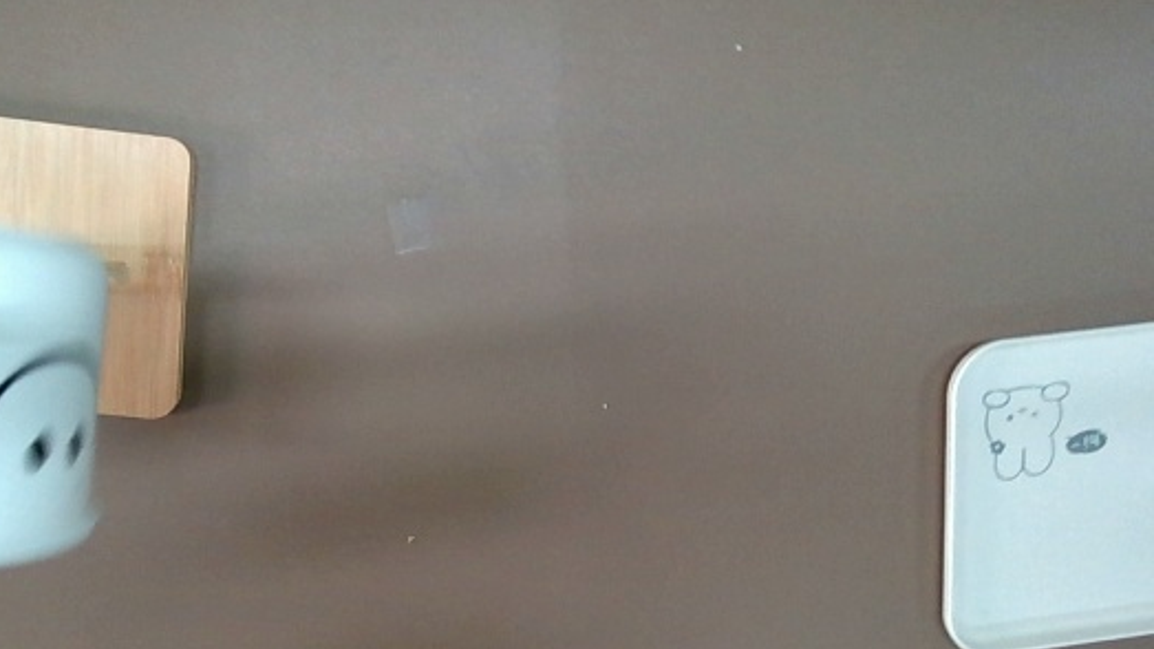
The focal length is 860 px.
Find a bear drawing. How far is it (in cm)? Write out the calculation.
Position in the image: (1024, 416)
Edges: (1024, 386), (1035, 476)
Apparent span = sqrt((1035 - 1024)^2 + (476 - 386)^2) = 91 px
True span ≈ 6.2 cm
Depth = focal length * true span / apparent span = 860 * 6.2 / 91 = 58.6 cm
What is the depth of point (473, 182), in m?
0.496
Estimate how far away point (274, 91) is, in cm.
47.7
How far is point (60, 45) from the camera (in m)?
0.463
